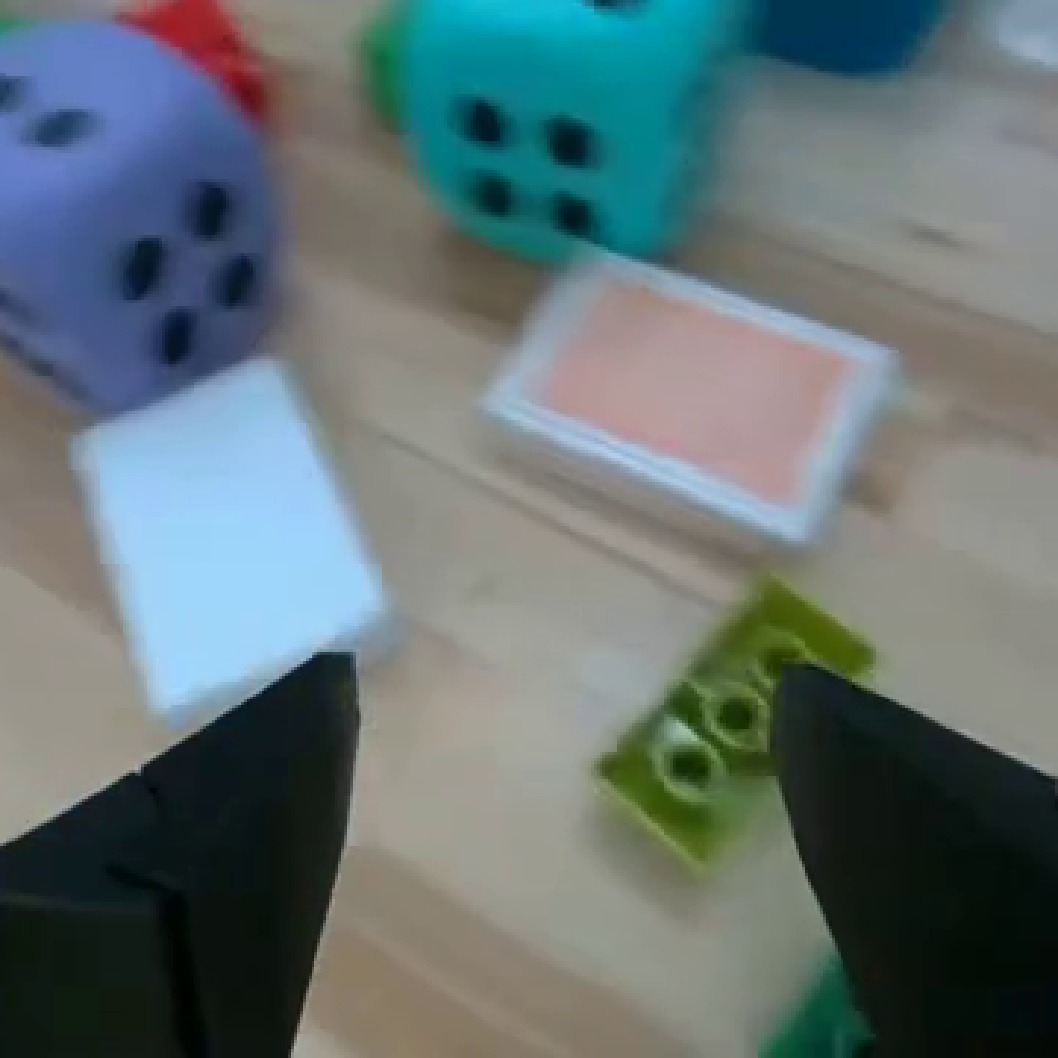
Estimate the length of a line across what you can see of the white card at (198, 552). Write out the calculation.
Actual size: about 6.2 cm
Opposite edges: (110, 587), (343, 496)
Apparent size = sqrt((343 - 110)^2 + (587 - 496)^2) = 250 px
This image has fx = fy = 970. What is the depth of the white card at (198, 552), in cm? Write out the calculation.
Distance from the camera = focal length * actual size / apparent size = 970 * 6.2 / 250 = 24.1 cm
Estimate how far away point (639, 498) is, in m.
0.255
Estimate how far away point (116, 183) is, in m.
0.233
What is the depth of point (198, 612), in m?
0.234
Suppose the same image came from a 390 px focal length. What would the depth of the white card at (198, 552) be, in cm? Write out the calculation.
Distance from the camera = focal length * actual size / apparent size = 390 * 6.2 / 250 = 9.7 cm
